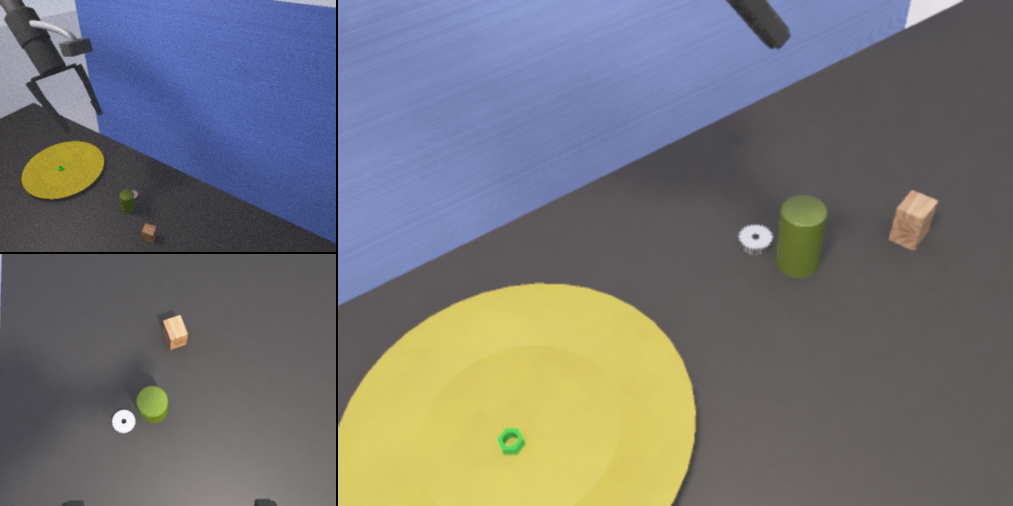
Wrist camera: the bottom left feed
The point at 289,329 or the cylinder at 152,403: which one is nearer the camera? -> The cylinder at 152,403 is closest.
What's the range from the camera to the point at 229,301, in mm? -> Close to 470 millimeters.
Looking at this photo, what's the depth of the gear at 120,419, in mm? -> Depth: 418 millimeters.
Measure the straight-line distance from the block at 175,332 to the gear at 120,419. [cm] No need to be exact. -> Estimated: 13 centimeters.
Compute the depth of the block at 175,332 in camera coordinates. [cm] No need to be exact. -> It's about 42 centimeters away.
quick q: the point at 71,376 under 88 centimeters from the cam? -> Yes.
